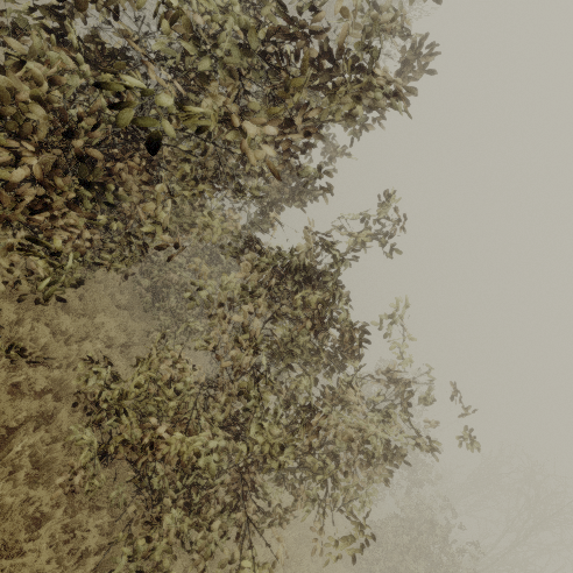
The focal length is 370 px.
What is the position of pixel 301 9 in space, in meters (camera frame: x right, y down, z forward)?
(0.11, -2.15, 2.70)

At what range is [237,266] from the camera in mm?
10773

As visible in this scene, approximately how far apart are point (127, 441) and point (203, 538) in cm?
143

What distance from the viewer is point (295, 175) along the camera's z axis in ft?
21.2

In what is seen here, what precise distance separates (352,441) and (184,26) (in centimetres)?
466

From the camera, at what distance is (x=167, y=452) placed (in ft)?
13.5

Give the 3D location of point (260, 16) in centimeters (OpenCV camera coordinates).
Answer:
(-31, -313, 403)

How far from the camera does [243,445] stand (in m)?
3.78

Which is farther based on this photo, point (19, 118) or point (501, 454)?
point (501, 454)

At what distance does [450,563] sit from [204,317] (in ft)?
45.4

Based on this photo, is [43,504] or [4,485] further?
[43,504]

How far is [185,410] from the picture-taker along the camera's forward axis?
4811 mm

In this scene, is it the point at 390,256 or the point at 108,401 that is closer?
the point at 108,401

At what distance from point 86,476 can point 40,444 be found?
5.52 feet

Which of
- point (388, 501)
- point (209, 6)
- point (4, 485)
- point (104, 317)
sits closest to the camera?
point (209, 6)

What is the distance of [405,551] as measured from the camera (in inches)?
624

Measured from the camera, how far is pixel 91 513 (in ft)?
19.8

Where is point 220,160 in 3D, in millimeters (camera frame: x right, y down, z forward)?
(-780, -1501, 4231)

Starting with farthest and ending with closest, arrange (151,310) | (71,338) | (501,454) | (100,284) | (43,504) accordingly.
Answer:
(501,454) → (151,310) → (100,284) → (71,338) → (43,504)

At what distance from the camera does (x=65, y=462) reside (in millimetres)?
5861

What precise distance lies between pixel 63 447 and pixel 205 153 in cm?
554

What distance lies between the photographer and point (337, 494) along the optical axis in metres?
5.24
